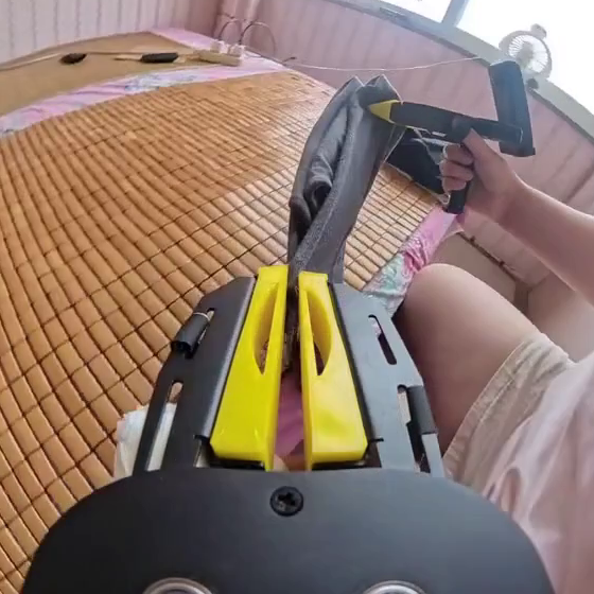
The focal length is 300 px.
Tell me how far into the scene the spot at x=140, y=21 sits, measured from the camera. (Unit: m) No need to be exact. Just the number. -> 1.17
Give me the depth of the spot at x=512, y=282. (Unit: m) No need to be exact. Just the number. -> 1.68
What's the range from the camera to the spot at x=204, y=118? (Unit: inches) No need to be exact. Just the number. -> 27
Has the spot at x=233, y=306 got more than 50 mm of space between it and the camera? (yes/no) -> yes
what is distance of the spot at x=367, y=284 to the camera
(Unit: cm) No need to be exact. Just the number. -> 49
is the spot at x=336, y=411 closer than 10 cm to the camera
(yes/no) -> yes
